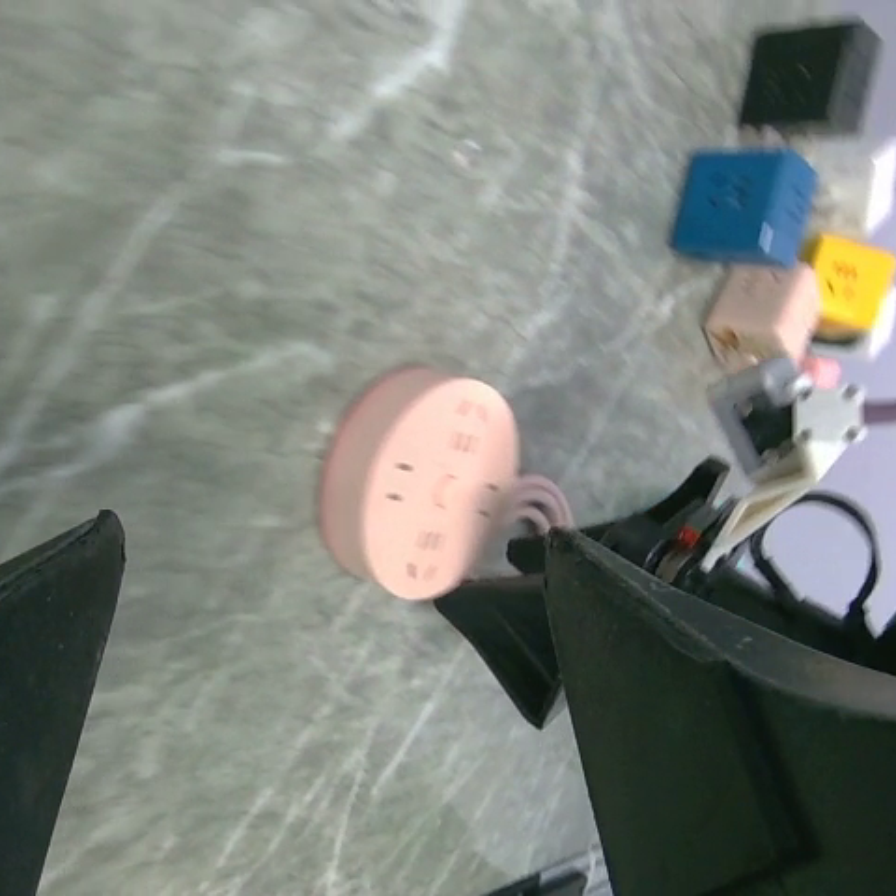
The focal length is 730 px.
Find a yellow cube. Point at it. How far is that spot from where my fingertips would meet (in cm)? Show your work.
Where the fingertips would meet: pixel (332, 539), depth: about 14.9 cm
Yellow cube: pixel (855, 271), depth: about 53.9 cm
Ahead = object depth - fingertip depth = 53.9 - 14.9 = 39.0 cm
Right of the fingertips: about 37.5 cm
Down from the fingertips: about -15.3 cm
Distance = sqrt(ahead^2 + right^2 + down^2) = sqrt(39.0^2 + 37.5^2 + (-15.3)^2) = 56.2 cm
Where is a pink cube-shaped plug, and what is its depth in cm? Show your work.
Position in the image: (764, 316)
Edge pixels: (708, 319), (818, 315)
Size in the image = sqrt((818 - 708)^2 + (319 - 315)^2) = 110 px
Physical size: about 7.4 cm
Depth = focal length * physical size / size in the image = 730 * 7.4 / 110 = 49.1 cm
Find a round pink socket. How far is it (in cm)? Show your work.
Position in the image: (420, 471)
Edge pixels: (370, 577), (461, 378)
Size in the image = sqrt((461 - 370)^2 + (577 - 378)^2) = 219 px
Physical size: about 9.1 cm
Depth = focal length * physical size / size in the image = 730 * 9.1 / 219 = 30.3 cm
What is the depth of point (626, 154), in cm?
40.0
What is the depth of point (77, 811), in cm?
26.5
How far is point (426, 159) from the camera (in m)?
0.299
